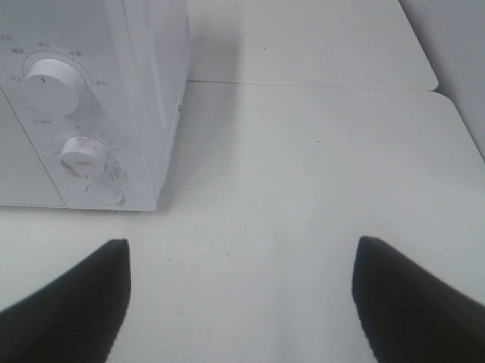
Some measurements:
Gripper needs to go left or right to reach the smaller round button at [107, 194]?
Left
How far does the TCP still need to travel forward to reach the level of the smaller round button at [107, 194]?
~9.5 inches
